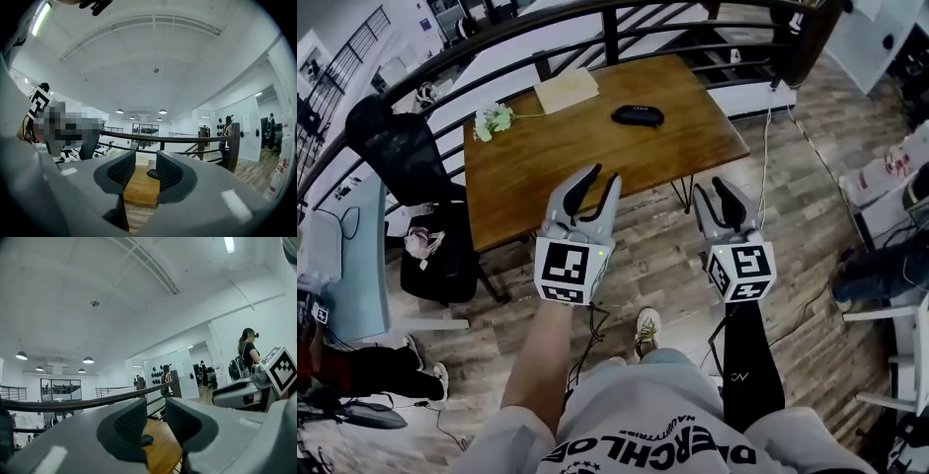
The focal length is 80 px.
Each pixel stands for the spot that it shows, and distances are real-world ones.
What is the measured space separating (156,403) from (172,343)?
2.971 m

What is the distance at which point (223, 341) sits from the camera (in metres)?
1.394

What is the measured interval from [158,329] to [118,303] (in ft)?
5.064

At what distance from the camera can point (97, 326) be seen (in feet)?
10.001

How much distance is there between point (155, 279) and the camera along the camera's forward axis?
1831 millimetres

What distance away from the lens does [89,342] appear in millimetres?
3687

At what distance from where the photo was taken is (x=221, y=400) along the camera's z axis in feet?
0.424

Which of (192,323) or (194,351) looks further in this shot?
(194,351)

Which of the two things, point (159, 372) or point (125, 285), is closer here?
point (125, 285)

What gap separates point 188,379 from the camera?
140.33 inches

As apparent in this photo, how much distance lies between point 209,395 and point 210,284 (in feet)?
13.423

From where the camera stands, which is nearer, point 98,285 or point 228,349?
point 228,349

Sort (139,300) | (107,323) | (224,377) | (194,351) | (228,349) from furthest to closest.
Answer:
1. (194,351)
2. (107,323)
3. (139,300)
4. (224,377)
5. (228,349)

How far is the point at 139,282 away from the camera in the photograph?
189.9 cm

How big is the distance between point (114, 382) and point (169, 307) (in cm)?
416.1

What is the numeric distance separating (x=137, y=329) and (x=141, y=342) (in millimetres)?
561

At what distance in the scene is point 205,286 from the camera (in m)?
1.629

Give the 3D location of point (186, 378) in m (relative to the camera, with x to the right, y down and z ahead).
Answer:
(1.757, 1.060, 3.616)

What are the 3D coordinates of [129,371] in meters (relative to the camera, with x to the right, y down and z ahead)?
(-0.904, 0.727, 3.933)

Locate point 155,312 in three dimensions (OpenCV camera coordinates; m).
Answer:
(0.222, -1.395, 2.568)

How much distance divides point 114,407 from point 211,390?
4978mm

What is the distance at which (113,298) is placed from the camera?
222.0 cm

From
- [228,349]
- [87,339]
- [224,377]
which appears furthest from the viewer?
[87,339]
